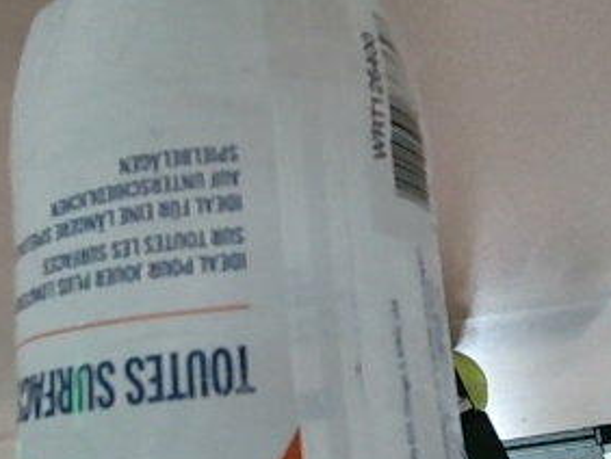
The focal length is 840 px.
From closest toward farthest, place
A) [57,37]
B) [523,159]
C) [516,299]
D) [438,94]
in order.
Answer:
1. [57,37]
2. [438,94]
3. [523,159]
4. [516,299]

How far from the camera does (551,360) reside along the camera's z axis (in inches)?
30.11

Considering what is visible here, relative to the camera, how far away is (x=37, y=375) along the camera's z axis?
0.121m

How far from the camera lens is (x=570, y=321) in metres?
0.631

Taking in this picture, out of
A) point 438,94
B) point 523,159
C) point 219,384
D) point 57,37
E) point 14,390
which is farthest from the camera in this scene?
point 14,390

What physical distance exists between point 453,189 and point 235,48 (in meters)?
0.270

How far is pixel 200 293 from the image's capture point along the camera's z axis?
0.112 meters

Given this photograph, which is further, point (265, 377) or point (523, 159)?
point (523, 159)

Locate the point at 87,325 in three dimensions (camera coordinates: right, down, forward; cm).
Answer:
(-3.0, 1.3, 11.5)

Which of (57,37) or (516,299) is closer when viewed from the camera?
(57,37)

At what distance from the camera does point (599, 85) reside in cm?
30.5

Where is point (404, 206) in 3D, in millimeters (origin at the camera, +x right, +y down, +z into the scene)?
(15, -3, 128)

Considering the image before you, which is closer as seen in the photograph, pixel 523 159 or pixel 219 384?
pixel 219 384

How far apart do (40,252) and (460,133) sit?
9.10 inches

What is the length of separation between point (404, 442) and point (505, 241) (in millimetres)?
348

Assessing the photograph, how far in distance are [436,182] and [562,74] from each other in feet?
0.291

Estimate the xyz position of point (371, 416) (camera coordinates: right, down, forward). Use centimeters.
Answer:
(0.9, 2.5, 11.4)

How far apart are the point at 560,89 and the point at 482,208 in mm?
106

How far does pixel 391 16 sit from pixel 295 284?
16.0cm

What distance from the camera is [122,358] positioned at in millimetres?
112

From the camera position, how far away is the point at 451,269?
1.586 feet

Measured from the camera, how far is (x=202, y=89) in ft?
0.392

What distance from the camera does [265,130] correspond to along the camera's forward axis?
0.119m
